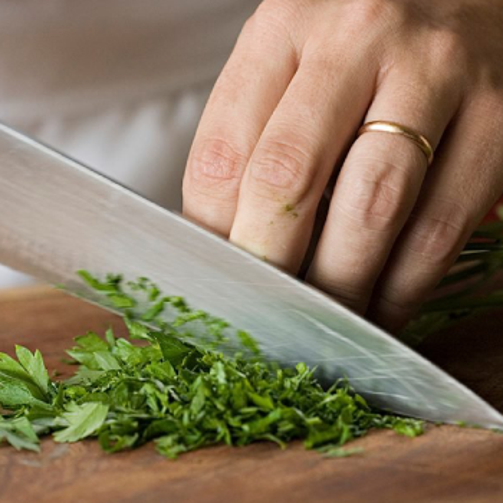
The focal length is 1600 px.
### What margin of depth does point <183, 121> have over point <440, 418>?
Roughly 0.231 meters.

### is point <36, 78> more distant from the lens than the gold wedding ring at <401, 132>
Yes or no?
Yes.

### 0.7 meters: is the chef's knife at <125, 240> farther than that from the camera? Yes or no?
No.

